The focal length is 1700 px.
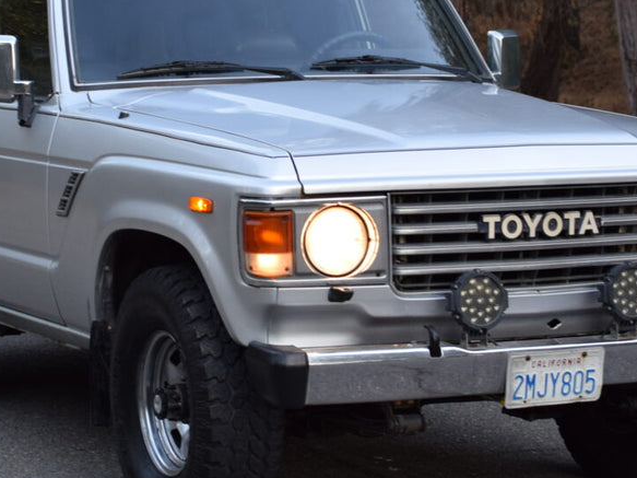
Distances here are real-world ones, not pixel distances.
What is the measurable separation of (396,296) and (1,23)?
2480mm

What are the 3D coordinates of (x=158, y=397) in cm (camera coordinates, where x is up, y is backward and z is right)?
(-52, -559, -52)

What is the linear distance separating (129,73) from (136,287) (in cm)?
103

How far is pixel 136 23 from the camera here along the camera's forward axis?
637cm

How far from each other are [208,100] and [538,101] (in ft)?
4.14

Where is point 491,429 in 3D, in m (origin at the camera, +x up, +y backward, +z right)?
(-0.78, -7.19, 0.71)

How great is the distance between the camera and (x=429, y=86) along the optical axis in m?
6.33

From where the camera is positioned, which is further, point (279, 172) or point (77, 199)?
point (77, 199)

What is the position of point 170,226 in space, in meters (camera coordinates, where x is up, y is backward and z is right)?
(0.04, -5.34, -0.46)

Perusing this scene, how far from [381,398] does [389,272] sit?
1.21 ft

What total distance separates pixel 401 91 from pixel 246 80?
0.57 metres

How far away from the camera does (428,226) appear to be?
5130 millimetres

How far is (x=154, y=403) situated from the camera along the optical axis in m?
5.64

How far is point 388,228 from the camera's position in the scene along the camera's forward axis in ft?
16.6

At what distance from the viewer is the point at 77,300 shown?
6017mm

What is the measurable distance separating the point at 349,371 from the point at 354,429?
21.0 inches

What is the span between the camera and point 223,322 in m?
5.21

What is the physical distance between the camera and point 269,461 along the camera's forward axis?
5282mm

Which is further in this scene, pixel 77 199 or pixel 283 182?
pixel 77 199

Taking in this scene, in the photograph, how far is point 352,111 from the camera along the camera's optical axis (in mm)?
5650
